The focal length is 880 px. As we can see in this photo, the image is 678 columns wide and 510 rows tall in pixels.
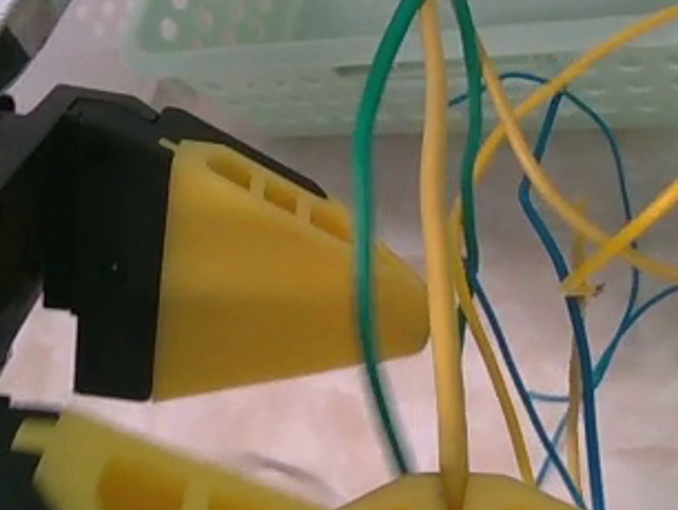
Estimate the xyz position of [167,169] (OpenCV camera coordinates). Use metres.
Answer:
(-0.032, -0.016, 0.169)

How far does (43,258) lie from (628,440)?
19.2 cm

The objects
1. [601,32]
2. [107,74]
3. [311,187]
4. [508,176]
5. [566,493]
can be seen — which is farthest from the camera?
[107,74]

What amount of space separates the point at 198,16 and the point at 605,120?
0.558 feet

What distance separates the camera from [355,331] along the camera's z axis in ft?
0.607

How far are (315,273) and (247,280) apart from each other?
0.014 m

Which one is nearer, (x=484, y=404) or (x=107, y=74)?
(x=484, y=404)

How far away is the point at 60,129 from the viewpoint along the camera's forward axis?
16.6 cm

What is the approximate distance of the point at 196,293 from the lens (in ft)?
0.596

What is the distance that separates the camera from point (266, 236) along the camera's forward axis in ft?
0.574

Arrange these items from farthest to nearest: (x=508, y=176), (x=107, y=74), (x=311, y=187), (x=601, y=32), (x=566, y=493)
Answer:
(x=107, y=74)
(x=508, y=176)
(x=566, y=493)
(x=601, y=32)
(x=311, y=187)

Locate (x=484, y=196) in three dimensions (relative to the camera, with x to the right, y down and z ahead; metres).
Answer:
(0.057, -0.023, 0.334)

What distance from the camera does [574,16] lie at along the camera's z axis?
0.339 meters

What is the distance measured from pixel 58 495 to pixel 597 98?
0.243m

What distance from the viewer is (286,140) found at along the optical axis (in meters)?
0.389

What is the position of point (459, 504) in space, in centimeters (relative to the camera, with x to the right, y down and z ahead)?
(1.2, 2.4, 8.4)

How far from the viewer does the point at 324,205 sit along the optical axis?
0.189 m

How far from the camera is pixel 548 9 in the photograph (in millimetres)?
346

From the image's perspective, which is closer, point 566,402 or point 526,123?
point 566,402

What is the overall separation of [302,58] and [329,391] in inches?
4.96

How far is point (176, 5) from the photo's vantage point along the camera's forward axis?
13.72 inches

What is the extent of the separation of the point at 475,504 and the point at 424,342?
105mm
